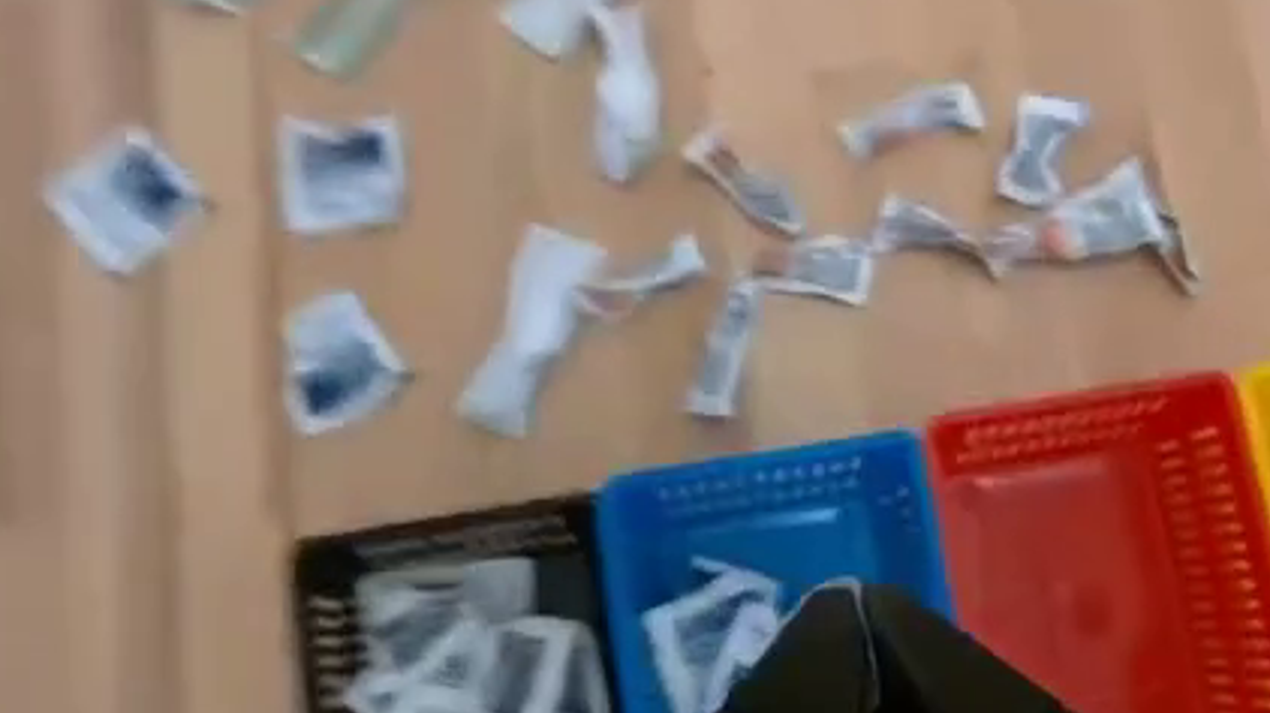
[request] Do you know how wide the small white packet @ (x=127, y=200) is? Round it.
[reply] The breadth of the small white packet @ (x=127, y=200) is about 0.05 m.
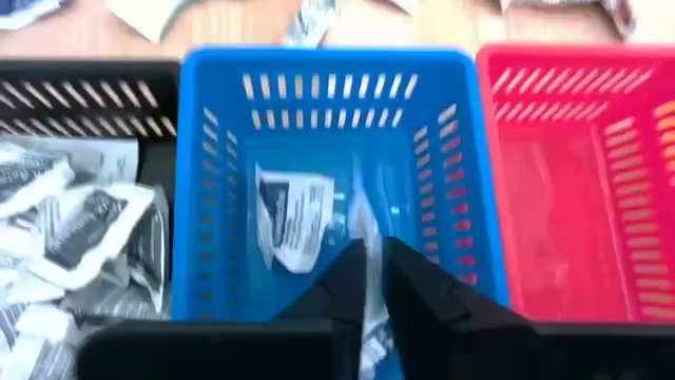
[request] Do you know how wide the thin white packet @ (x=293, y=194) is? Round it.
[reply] The breadth of the thin white packet @ (x=293, y=194) is about 0.03 m.
